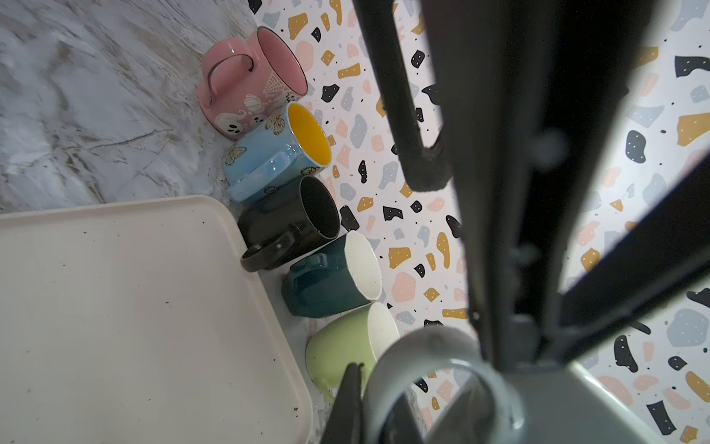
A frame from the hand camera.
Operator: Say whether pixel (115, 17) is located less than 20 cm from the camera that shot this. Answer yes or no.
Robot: No.
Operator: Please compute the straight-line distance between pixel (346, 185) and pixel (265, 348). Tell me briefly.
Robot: Straight-line distance, pixel (346, 185) to pixel (265, 348): 36.5 cm.
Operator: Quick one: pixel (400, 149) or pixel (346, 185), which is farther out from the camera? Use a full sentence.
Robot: Between pixel (346, 185) and pixel (400, 149), the one lying at greater depth is pixel (346, 185).
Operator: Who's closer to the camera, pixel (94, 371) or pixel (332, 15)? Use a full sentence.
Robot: The nearer to the camera, of pixel (94, 371) and pixel (332, 15), is pixel (94, 371).
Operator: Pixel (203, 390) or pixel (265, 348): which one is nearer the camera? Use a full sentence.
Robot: Between pixel (265, 348) and pixel (203, 390), the nearer to the camera turns out to be pixel (203, 390).
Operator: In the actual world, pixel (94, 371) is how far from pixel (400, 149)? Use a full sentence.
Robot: Taking depth into account, pixel (94, 371) and pixel (400, 149) are 24.6 cm apart.
